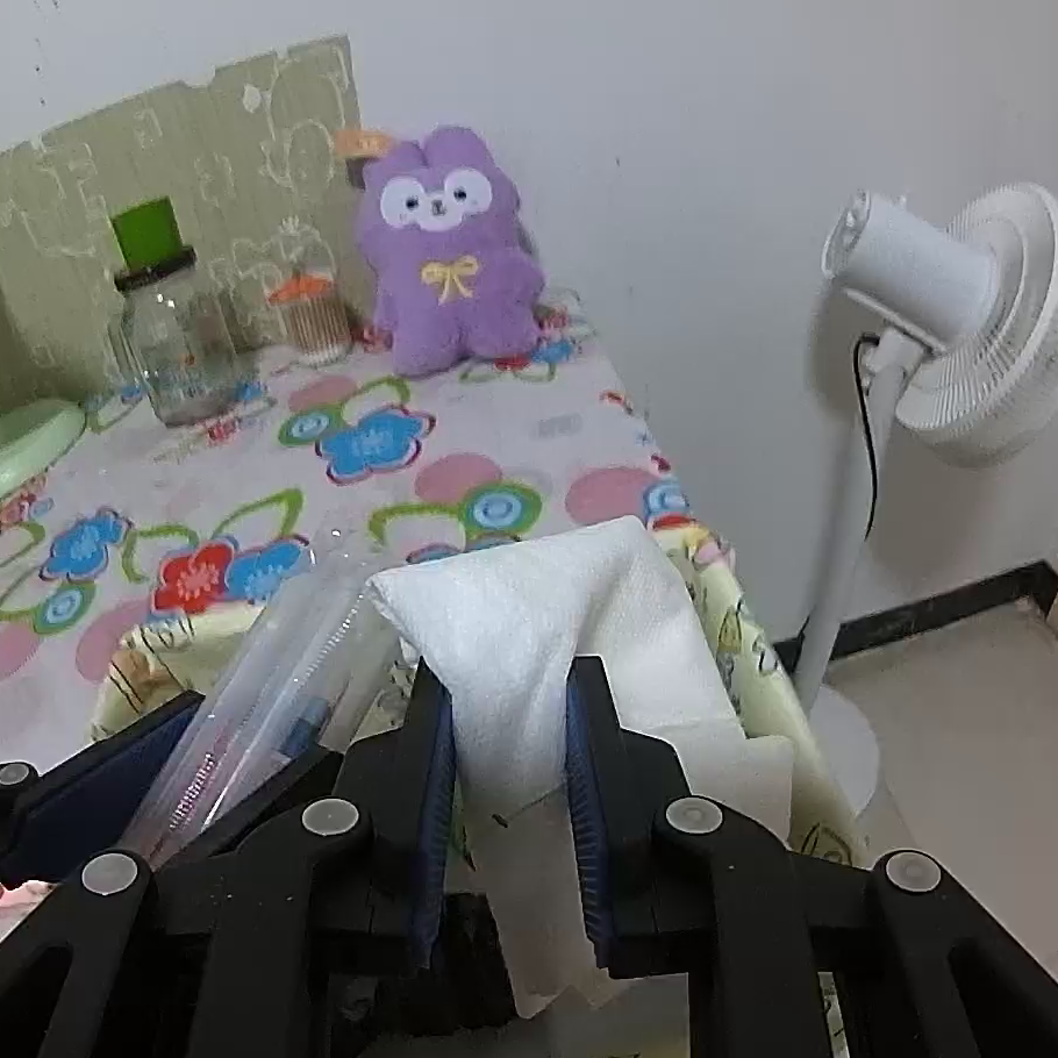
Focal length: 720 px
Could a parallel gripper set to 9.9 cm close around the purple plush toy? Nope
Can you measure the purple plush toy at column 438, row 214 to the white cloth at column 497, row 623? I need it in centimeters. 49.8
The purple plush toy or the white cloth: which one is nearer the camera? white cloth
